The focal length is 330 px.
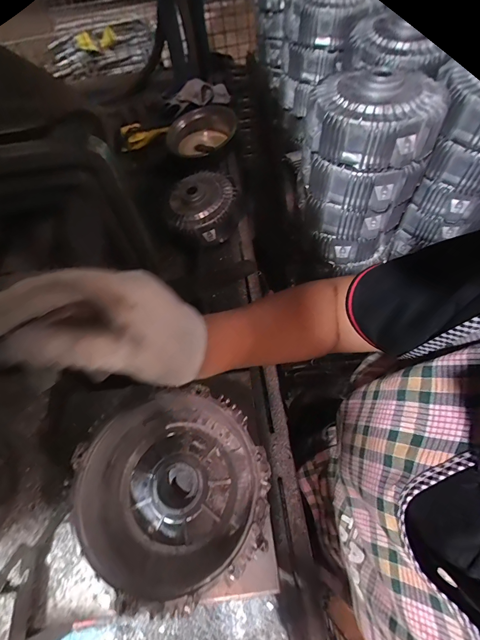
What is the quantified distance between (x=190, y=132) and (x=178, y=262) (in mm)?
399

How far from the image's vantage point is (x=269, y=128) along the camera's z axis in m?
0.939

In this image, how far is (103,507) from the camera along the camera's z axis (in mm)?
351

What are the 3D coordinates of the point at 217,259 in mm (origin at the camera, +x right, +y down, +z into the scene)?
(-50, -134, 720)

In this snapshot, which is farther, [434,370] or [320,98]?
[320,98]

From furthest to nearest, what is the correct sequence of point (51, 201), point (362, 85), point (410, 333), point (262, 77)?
point (262, 77), point (51, 201), point (362, 85), point (410, 333)

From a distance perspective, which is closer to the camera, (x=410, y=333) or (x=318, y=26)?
(x=410, y=333)

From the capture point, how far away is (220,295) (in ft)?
2.311

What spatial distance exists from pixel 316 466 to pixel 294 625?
0.193 meters

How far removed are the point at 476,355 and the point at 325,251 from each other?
46.2 cm

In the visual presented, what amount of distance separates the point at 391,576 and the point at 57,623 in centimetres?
34.5

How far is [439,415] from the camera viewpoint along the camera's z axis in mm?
210

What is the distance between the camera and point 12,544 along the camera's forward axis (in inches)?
12.79

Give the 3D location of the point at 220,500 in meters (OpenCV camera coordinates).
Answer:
(-0.022, 0.204, 0.369)

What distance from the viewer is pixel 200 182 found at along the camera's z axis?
713 millimetres

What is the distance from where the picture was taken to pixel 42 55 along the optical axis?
1512 mm

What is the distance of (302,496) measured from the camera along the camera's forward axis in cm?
48.4

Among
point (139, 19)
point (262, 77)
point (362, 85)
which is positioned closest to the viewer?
point (362, 85)

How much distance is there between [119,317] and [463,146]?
58.8 cm

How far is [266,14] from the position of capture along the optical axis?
0.849 m

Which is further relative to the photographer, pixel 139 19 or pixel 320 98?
pixel 139 19

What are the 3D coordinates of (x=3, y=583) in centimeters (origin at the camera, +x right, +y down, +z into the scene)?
(-23.9, 26.6, 32.7)

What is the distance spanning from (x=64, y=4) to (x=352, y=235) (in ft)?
7.367
